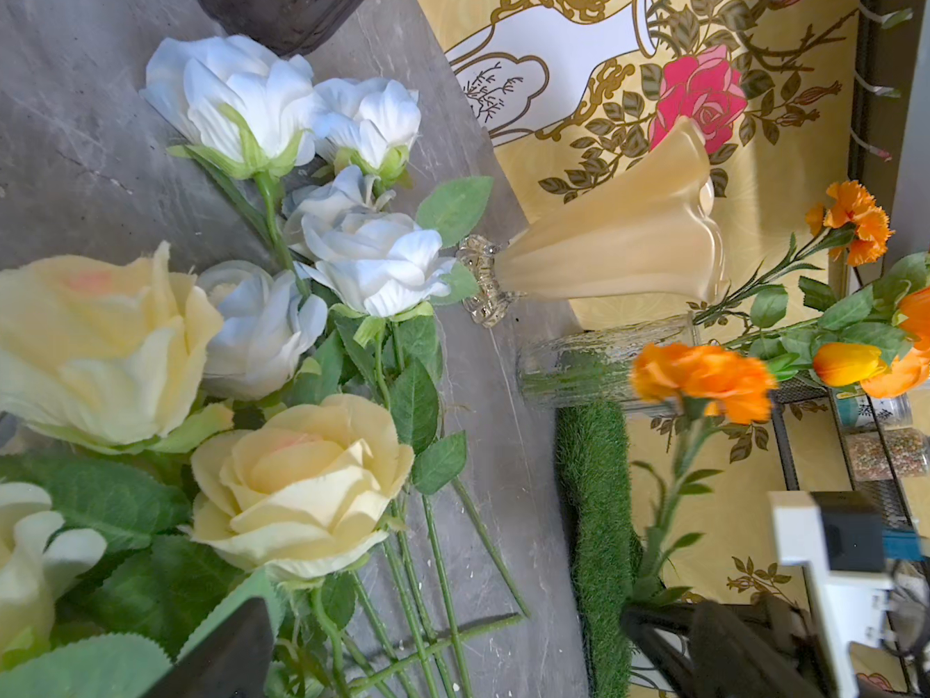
<question>In the left-right direction, how far is the soft cream bloom at (301, 482) from the fingers?</question>
<answer>left by 5.6 cm</answer>
<question>How far past the fingertips, in the pointing direction, is the orange fabric rose at (848, 363)?</question>
<answer>26.7 cm</answer>
<question>The orange fabric rose at (848, 363), relative to the gripper: left side or right side?</question>
<answer>right</answer>
<question>After going 3 cm forward, am I still short of the soft cream bloom at (301, 482)? Answer yes or no.</question>
<answer>yes</answer>
